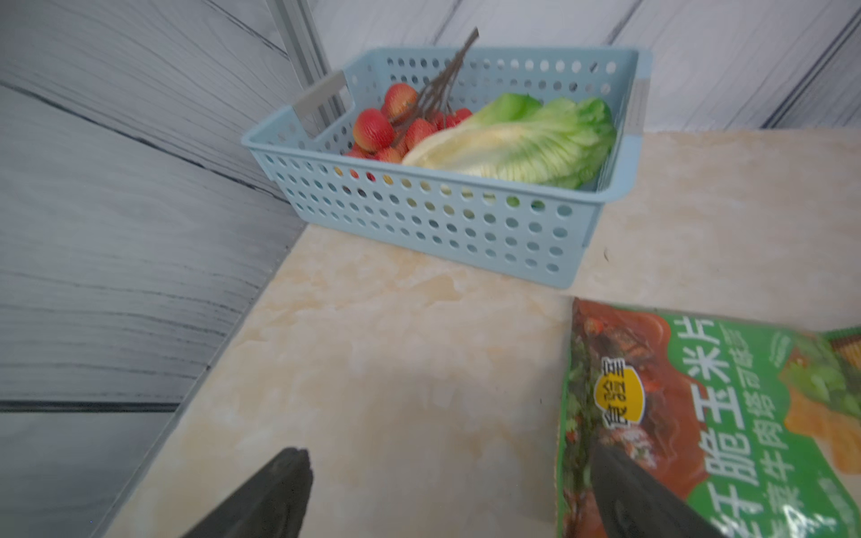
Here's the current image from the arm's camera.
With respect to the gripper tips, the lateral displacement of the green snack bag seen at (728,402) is 12.5 centimeters right.
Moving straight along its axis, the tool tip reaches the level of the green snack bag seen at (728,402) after 3.2 centimeters.
